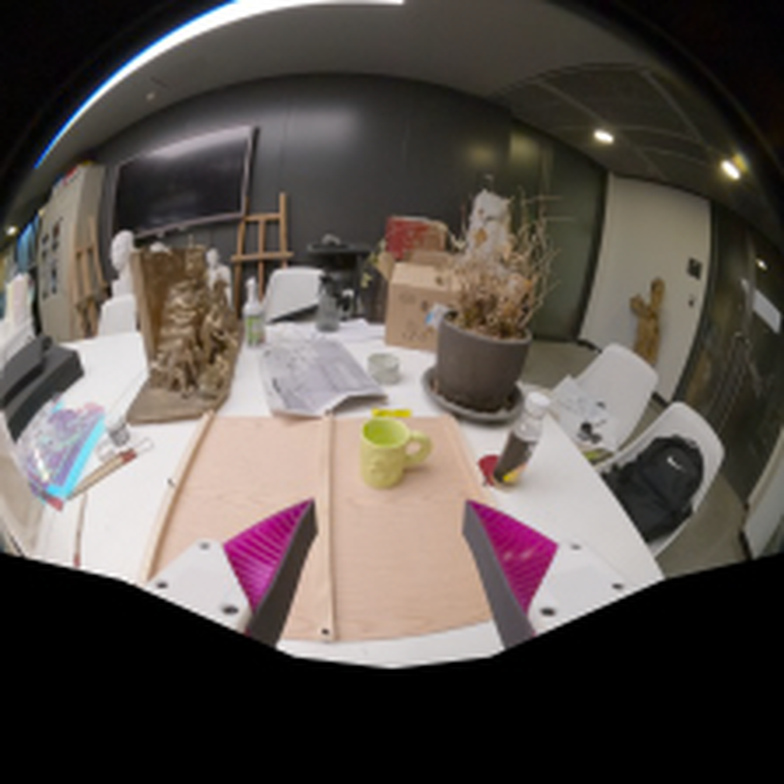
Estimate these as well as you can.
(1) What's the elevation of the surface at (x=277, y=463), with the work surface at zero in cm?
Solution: 0.0 cm.
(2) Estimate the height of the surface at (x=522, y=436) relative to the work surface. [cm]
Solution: 12.8 cm.
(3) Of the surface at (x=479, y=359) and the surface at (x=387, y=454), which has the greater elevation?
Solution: The surface at (x=479, y=359).
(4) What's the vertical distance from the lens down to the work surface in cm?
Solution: 40.6 cm.
